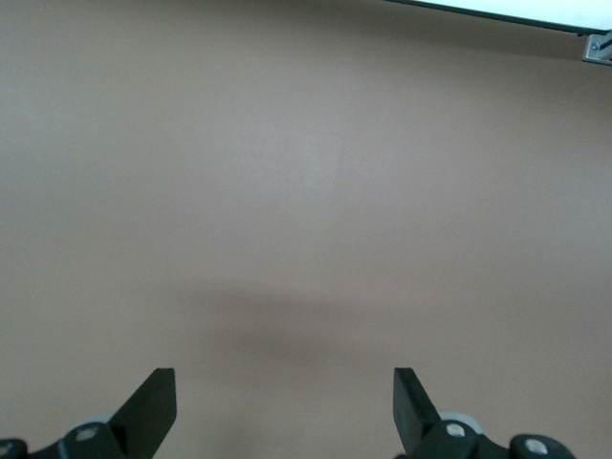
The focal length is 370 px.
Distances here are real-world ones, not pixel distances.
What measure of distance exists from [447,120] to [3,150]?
76.5 centimetres

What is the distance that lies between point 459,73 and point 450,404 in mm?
577

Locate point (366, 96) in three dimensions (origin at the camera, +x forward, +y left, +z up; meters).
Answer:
(0.627, -0.098, 0.233)

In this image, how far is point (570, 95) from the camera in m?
0.625

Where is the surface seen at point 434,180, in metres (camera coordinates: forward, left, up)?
(0.634, -0.215, 0.092)

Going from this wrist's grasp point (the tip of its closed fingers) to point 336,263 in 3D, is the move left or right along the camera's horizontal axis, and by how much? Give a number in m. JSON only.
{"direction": "right", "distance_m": 0.057}

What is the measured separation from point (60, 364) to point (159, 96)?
50.5 centimetres

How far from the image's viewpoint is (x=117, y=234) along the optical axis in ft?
2.106

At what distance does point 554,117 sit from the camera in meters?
0.627

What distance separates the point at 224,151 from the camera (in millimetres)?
634

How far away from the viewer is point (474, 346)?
64.8cm

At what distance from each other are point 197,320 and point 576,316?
2.181ft

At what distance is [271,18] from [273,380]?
0.622 metres

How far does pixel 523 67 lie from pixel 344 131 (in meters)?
0.322

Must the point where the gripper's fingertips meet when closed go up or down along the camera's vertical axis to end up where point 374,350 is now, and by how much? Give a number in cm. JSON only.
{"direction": "down", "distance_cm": 14.3}

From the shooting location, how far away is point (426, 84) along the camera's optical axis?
0.625 metres

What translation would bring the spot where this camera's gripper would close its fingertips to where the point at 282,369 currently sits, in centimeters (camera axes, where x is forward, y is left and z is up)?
(48.8, 3.6, -17.7)

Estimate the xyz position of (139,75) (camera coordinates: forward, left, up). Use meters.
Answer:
(0.627, 0.290, 0.271)

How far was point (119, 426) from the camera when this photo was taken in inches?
4.51

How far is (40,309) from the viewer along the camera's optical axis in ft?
2.131

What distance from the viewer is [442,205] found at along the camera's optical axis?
63.6cm

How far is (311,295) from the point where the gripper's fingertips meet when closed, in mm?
484
